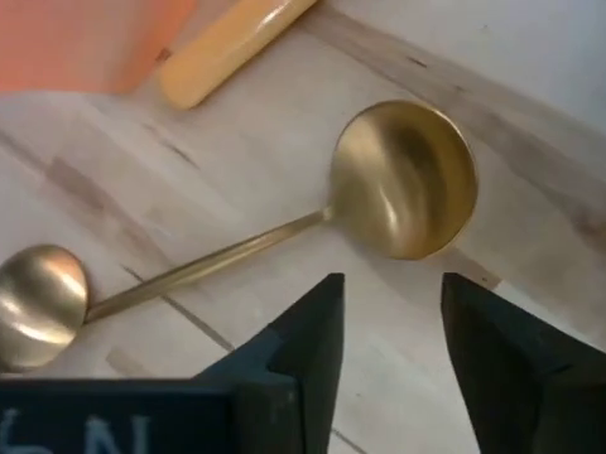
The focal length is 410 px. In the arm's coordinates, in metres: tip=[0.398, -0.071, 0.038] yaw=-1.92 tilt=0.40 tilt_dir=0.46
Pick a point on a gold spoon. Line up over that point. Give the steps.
Gold spoon: at (404, 182)
Spot straight below the gripper: (424, 268)
Gap right in the image ≈ -0.002 m
Gap up in the image ≈ 0.030 m
Image right, in the arm's axes = (cos(yaw), sin(yaw)) = (cos(-1.92), sin(-1.92)) = (-0.342, -0.940)
Image up, in the arm's axes = (-sin(yaw), cos(yaw)) = (0.940, -0.342)
Move = gap right × image right + gap up × image up = -0.002 × (-0.342, -0.940) + 0.030 × (0.940, -0.342) = (0.029, -0.008) m
Goal = tip + move = (0.398, -0.071) + (0.029, -0.008) = (0.427, -0.079) m
Distance to move = √(0.029² + (-0.008)²) = 0.030 m
Lined up to begin with (within 0.02 m)? 0.030 ≥ 0.02, so no
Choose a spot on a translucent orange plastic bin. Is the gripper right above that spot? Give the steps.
Translucent orange plastic bin: at (78, 63)
Spot straight below the gripper: (424, 268)
Gap right in the image ≈ -0.126 m
Gap up in the image ≈ 0.074 m
Image right, in the arm's axes = (cos(yaw), sin(yaw)) = (cos(-1.92), sin(-1.92)) = (-0.342, -0.940)
Image up, in the arm's axes = (-sin(yaw), cos(yaw)) = (0.940, -0.342)
Move = gap right × image right + gap up × image up = -0.126 × (-0.342, -0.940) + 0.074 × (0.940, -0.342) = (0.113, 0.093) m
Goal = tip + move = (0.398, -0.071) + (0.113, 0.093) = (0.511, 0.022) m
Distance to move = √(0.113² + 0.093²) = 0.146 m
Lined up (within 0.02 m)? 0.146 ≥ 0.02, so no
